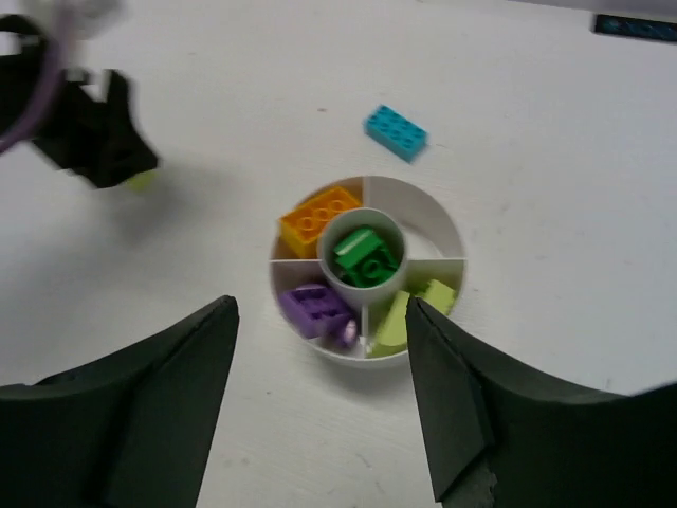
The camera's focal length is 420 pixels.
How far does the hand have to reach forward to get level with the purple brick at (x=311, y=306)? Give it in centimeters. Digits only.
8.0

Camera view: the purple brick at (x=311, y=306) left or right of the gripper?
left

